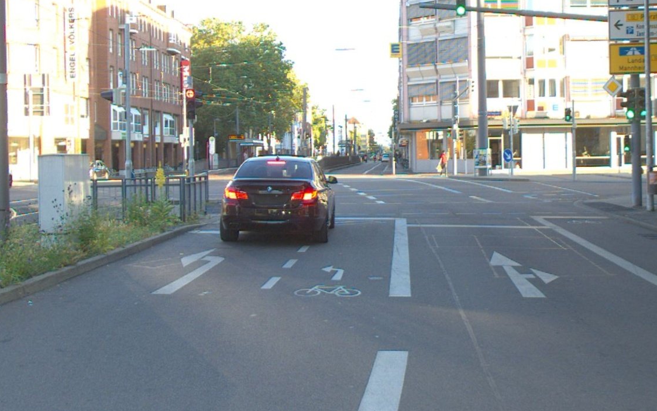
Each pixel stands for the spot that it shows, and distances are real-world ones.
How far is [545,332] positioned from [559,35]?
6329 cm

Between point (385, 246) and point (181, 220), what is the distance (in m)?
6.20

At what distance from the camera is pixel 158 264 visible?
1363 centimetres

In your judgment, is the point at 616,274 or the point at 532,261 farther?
the point at 532,261

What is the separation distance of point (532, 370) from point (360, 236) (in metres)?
11.0

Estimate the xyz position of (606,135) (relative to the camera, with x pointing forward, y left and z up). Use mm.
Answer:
(75138, -22528, 5370)

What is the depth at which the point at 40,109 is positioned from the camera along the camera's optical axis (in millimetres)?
69665

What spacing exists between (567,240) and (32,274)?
966cm

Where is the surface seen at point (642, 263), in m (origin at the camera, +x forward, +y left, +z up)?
(13.85, -4.68, -0.84)

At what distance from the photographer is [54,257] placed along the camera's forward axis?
1210cm

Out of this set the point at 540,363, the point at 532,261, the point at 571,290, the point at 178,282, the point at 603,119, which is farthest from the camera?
the point at 603,119

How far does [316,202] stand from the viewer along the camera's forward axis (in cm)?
1604

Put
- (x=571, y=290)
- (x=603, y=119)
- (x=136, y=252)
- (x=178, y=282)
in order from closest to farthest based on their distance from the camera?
1. (x=571, y=290)
2. (x=178, y=282)
3. (x=136, y=252)
4. (x=603, y=119)

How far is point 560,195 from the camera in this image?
32.9 metres

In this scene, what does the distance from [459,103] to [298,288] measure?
59852 mm

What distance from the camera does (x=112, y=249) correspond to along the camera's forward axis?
14555 millimetres

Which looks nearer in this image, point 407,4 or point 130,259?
point 130,259

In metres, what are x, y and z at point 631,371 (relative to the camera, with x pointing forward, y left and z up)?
(7.04, -2.29, -1.19)

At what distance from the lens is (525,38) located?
6907 cm

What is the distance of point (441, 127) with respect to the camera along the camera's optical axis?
70769 mm

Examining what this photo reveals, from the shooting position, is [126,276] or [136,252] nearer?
[126,276]

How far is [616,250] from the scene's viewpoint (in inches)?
618

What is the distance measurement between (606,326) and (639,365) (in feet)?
5.42
